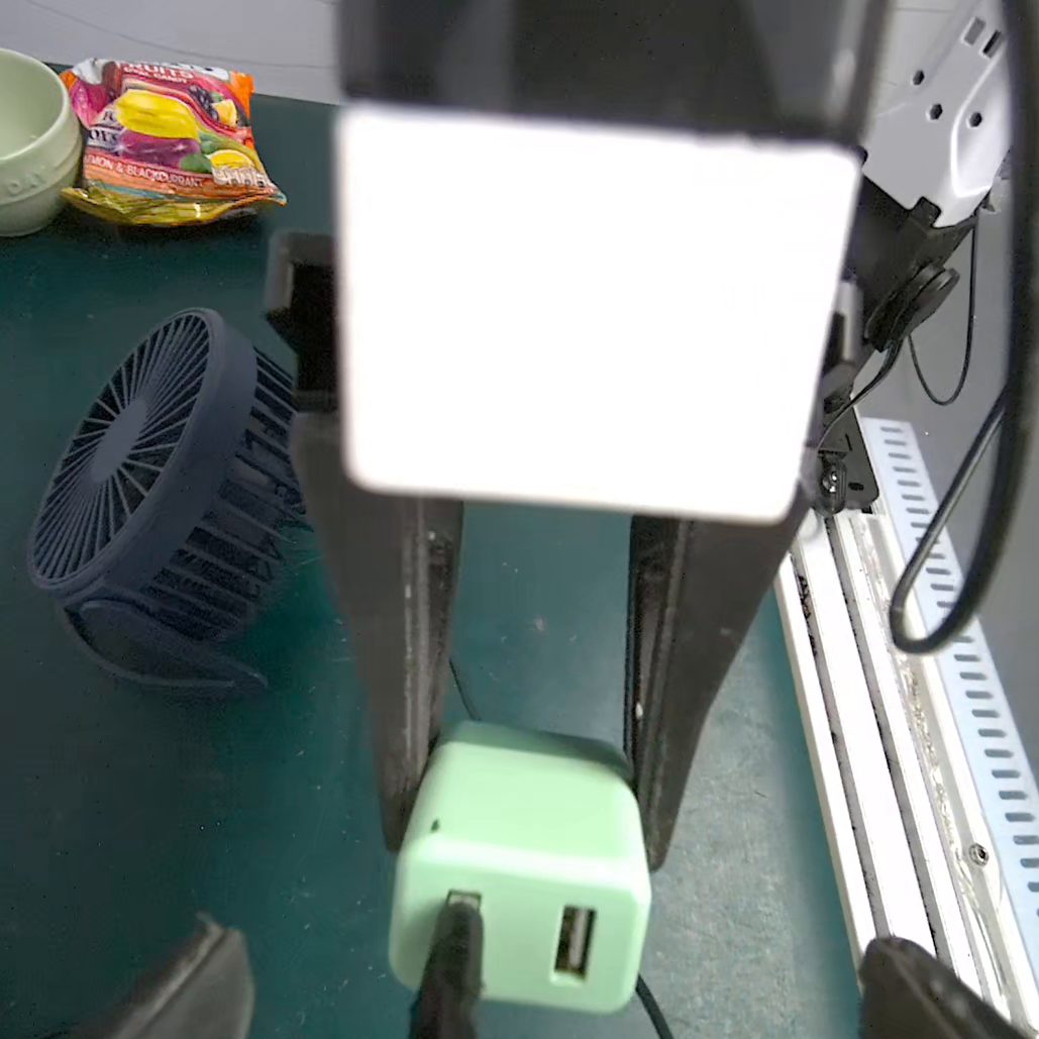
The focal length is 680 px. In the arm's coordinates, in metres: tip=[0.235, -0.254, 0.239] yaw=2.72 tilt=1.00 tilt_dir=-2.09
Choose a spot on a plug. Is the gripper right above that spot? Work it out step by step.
Plug: at (519, 870)
Where the gripper would land: (542, 975)
Offset right in the image: about -0.006 m
Offset up in the image: about 0.013 m
Image right, in the arm's axes = (cos(yaw), sin(yaw)) = (cos(2.72), sin(2.72)) = (-0.912, 0.409)
Image up, in the arm's axes = (-sin(yaw), cos(yaw)) = (-0.409, -0.912)
Move = offset right * image right + offset up * image up = -0.006 * (-0.912, 0.409) + 0.013 * (-0.409, -0.912) = (0.000, -0.014) m
New position = tip + move = (0.235, -0.254) + (0.000, -0.014) = (0.235, -0.268) m
Length of the move = sqrt(0.000^2 + (-0.014)^2) = 0.014 m
Lined up (within 0.02 m)? 0.014 < 0.02, so yes
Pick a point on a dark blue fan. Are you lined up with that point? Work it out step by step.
Dark blue fan: at (162, 493)
Where the gripper would land: (542, 975)
Offset right in the image: about -0.130 m
Offset up in the image: about 0.151 m
Image right, in the arm's axes = (cos(yaw), sin(yaw)) = (cos(2.72), sin(2.72)) = (-0.912, 0.409)
Image up, in the arm's axes = (-sin(yaw), cos(yaw)) = (-0.409, -0.912)
Move = offset right * image right + offset up * image up = -0.130 * (-0.912, 0.409) + 0.151 * (-0.409, -0.912) = (0.057, -0.191) m
New position = tip + move = (0.235, -0.254) + (0.057, -0.191) = (0.292, -0.445) m
Length of the move = sqrt(0.057^2 + (-0.191)^2) = 0.199 m
Lined up (within 0.02 m)? 0.199 >= 0.02, so no
